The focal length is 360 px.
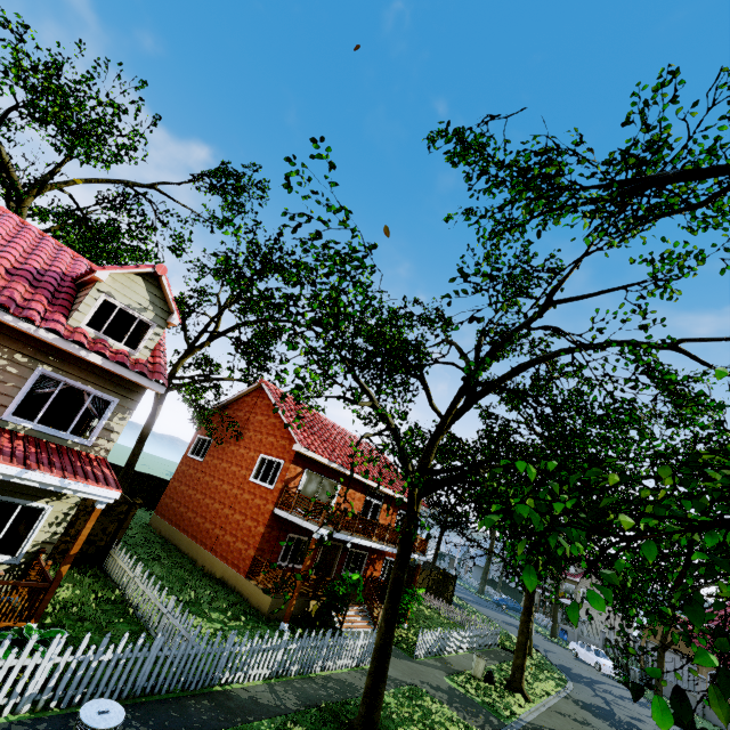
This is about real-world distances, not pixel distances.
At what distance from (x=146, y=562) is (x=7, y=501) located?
8795 millimetres

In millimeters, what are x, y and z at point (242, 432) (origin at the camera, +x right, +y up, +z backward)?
(-7076, -3916, -21062)

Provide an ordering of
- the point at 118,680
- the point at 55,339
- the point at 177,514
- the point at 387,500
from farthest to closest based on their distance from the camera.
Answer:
the point at 387,500, the point at 177,514, the point at 55,339, the point at 118,680

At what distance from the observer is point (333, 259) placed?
5801mm

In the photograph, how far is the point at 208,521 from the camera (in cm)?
1894

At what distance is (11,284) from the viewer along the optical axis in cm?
895

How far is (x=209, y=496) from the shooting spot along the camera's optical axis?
65.3ft

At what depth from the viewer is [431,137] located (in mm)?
8875

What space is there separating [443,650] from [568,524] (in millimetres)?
21207

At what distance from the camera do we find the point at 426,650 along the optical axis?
56.2ft

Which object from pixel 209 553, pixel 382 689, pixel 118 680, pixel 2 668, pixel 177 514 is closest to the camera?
pixel 2 668

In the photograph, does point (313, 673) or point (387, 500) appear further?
point (387, 500)

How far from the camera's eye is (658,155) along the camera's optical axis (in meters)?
6.54

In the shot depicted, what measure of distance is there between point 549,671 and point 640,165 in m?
29.8

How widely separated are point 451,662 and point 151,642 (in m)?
14.6

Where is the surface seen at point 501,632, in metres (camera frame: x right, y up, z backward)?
(11.02, -21.62, -29.50)

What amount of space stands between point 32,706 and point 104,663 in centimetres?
108

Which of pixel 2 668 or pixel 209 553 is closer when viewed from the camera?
pixel 2 668

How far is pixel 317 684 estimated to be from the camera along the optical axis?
36.2ft

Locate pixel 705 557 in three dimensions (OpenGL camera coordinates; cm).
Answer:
(269, -152, -289)

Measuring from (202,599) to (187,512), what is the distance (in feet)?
24.1

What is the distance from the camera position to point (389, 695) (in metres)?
12.1
